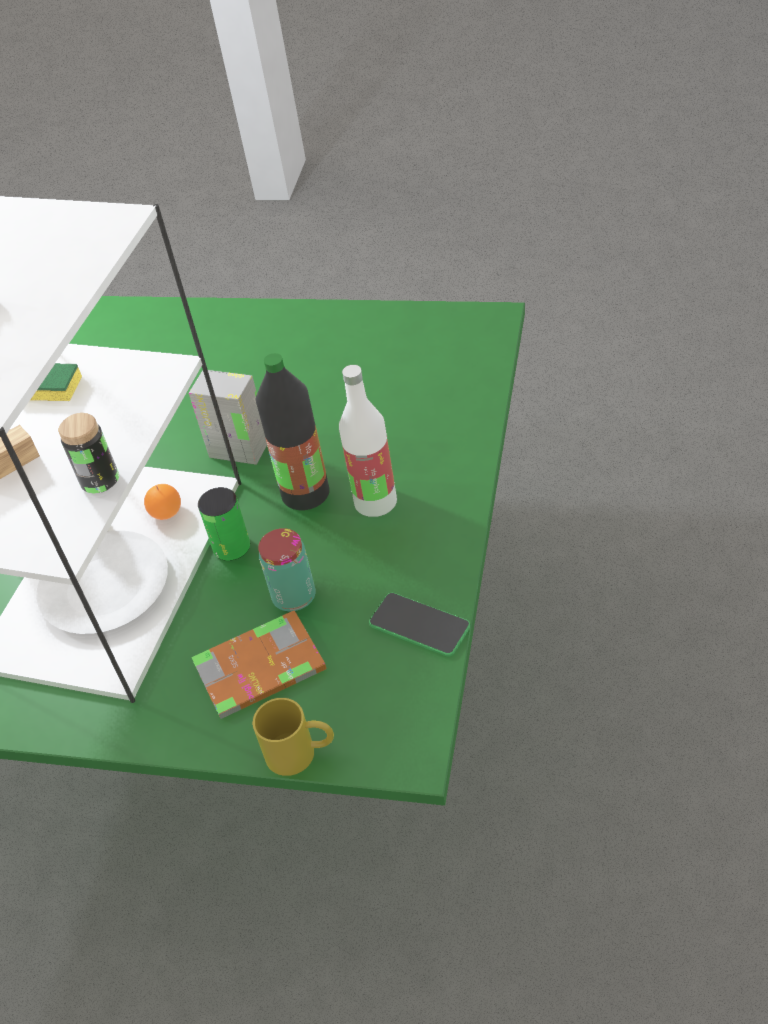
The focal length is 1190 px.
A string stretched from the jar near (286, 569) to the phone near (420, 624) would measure 0.2 meters.
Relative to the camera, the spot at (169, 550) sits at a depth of 2.1 meters.
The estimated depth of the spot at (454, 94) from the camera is 4.4 meters.
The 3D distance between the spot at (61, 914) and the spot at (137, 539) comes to 0.8 meters.
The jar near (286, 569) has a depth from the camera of 1.9 meters.
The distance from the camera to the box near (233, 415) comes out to 2.1 meters.
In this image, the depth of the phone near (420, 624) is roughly 1.9 meters.
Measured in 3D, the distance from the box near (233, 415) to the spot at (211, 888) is 1.0 meters.
